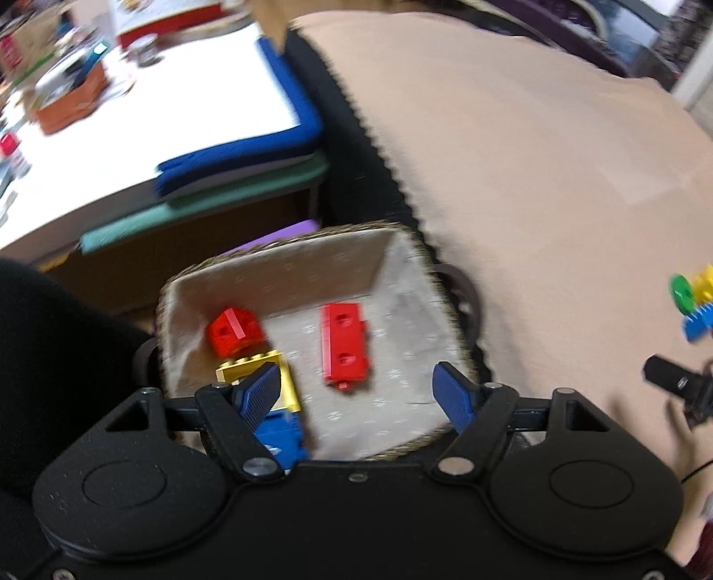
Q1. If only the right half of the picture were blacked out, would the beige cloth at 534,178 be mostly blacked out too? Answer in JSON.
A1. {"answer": "yes"}

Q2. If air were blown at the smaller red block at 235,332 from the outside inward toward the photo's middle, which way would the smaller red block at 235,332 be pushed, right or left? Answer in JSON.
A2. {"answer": "right"}

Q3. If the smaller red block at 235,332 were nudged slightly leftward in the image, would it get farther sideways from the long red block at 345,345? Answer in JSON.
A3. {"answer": "yes"}

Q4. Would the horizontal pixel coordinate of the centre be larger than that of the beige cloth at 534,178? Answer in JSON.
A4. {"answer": "no"}

